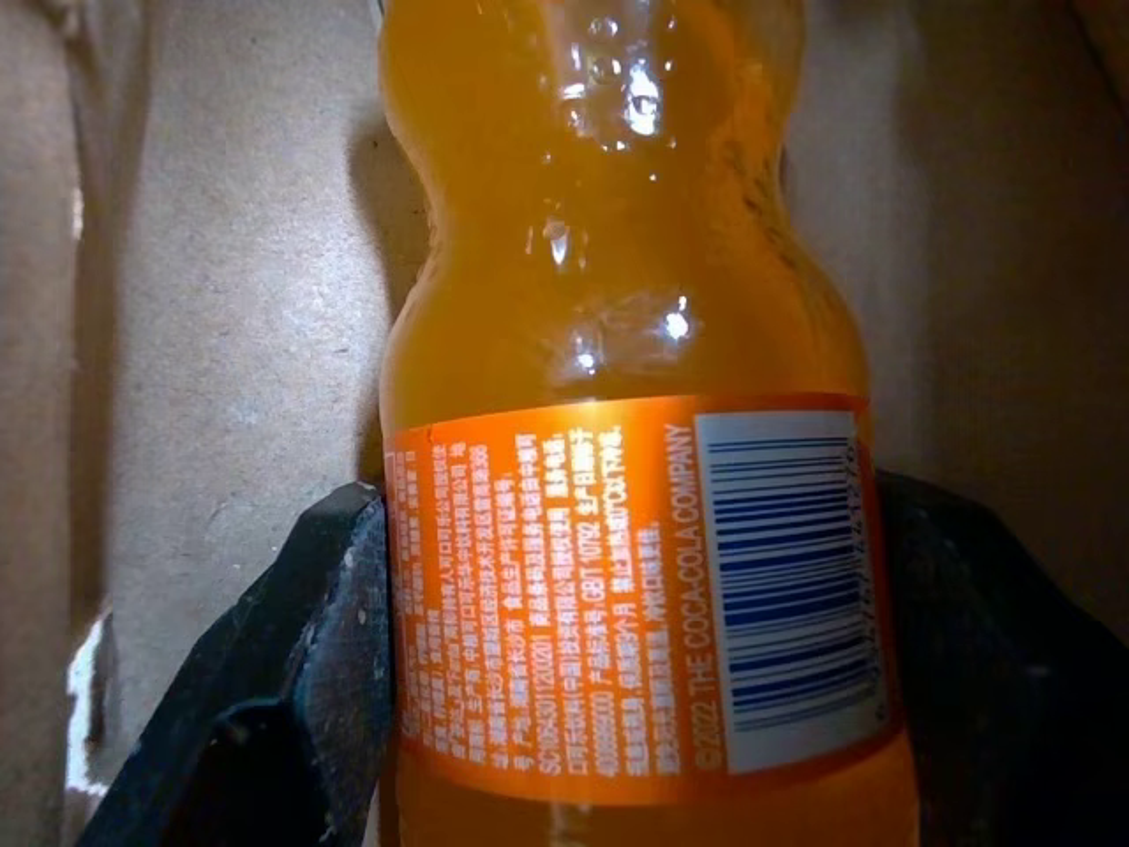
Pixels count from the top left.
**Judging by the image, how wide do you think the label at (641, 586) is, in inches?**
Approx. 1.4 inches

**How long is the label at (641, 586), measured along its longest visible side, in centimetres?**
Approx. 5.2 centimetres

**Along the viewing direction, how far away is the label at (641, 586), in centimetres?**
Approx. 6.4 centimetres

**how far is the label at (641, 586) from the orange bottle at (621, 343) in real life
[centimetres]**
Approx. 2.3 centimetres

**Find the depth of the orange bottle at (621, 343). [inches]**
Approx. 2.7 inches

